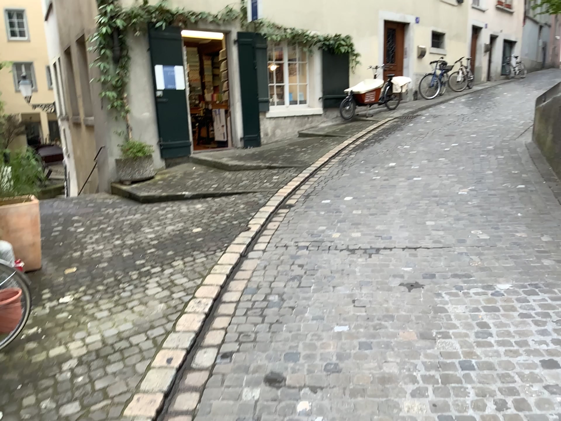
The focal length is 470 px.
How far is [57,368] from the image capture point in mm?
2600

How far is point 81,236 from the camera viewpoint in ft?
16.3

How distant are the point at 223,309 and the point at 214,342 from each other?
1.35 feet

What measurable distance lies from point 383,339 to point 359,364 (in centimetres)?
28

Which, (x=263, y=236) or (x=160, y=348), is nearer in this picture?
(x=160, y=348)

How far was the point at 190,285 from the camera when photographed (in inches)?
139

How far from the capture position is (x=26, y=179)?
4176mm

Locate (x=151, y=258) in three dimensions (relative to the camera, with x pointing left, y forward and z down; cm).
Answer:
(111, 414, 43)

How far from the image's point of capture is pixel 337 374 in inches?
94.7

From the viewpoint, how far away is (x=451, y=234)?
4195 millimetres

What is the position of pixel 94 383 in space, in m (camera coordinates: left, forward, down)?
(0.94, 2.42, 0.90)

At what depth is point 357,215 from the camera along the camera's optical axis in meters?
4.98

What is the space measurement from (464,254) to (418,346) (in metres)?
1.44

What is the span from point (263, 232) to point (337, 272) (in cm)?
125

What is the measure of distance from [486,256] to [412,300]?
3.23 feet

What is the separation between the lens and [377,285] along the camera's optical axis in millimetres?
3377

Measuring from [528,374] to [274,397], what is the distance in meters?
1.25

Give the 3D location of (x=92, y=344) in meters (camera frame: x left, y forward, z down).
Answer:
(1.11, 2.82, 0.81)

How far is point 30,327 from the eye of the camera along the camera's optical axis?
311 cm

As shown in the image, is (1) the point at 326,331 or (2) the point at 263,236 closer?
(1) the point at 326,331
